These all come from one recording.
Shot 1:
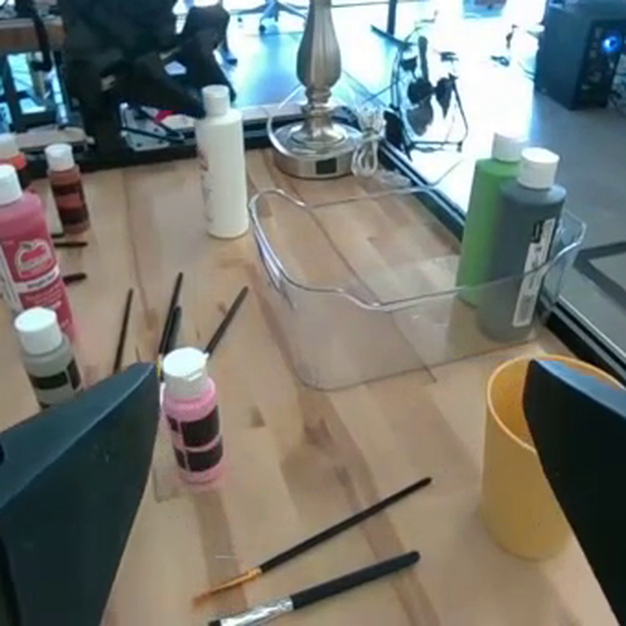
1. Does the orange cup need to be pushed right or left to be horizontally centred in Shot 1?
left
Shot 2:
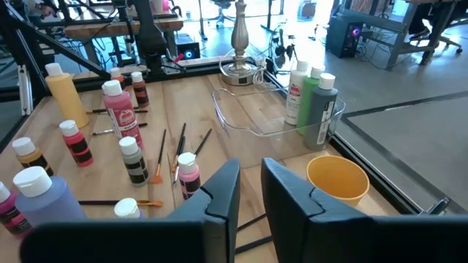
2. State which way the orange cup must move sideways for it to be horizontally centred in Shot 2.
left
